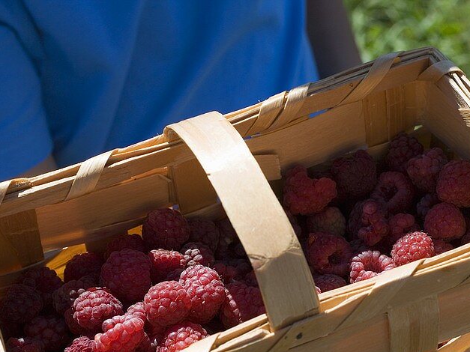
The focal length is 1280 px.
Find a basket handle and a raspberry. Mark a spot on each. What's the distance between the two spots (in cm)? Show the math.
Basket handle: at (252, 215), depth ≈ 47.9 cm
Raspberry: at (202, 292), depth ≈ 52.0 cm
Gap in the image plane ≈ 3.6 cm
Depth gap = 52.0 − 47.9 = 4.1 cm
Straight-line distance = √(gap in the image plane² + depth gap²) = √(3.6² + 4.1²) = 5.5 cm
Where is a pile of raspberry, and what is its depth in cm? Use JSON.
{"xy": [217, 269], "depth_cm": 54.8}
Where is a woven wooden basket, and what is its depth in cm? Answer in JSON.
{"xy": [300, 325], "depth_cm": 47.7}
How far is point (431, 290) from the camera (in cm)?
49.5
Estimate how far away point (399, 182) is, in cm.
57.5
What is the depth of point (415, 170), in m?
0.571
